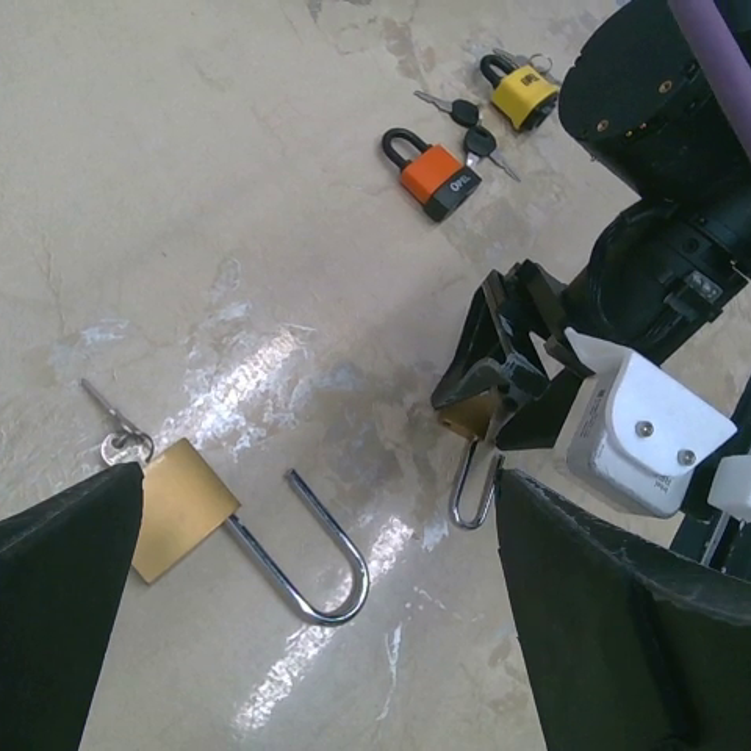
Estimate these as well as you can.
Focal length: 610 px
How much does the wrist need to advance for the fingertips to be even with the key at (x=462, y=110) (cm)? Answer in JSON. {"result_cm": 38.2}
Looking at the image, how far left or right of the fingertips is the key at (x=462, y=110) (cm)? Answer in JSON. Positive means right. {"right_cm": 9.7}
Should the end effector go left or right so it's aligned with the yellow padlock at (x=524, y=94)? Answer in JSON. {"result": "right"}
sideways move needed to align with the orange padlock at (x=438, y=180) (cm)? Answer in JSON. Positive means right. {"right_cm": 7.0}
